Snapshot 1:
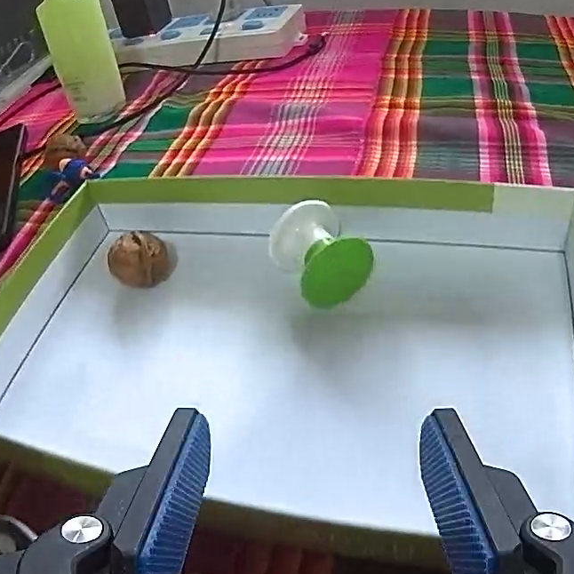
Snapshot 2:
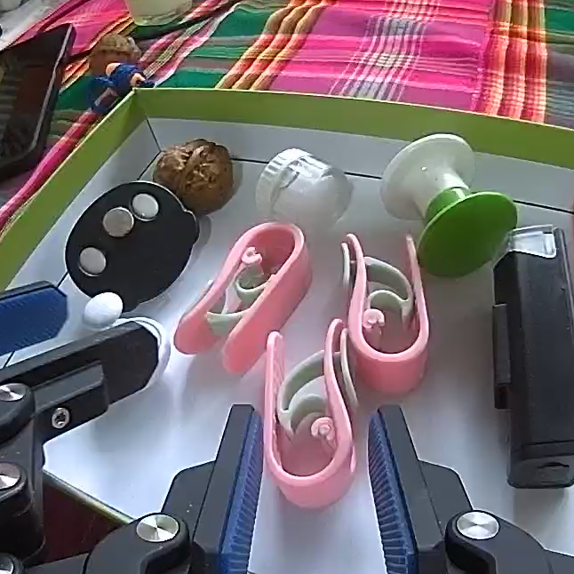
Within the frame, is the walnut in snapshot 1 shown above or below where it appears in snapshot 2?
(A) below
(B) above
A
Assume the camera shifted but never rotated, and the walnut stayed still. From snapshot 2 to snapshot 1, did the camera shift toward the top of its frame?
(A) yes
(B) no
A
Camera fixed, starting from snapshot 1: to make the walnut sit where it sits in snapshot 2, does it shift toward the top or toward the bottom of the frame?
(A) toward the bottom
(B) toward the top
B
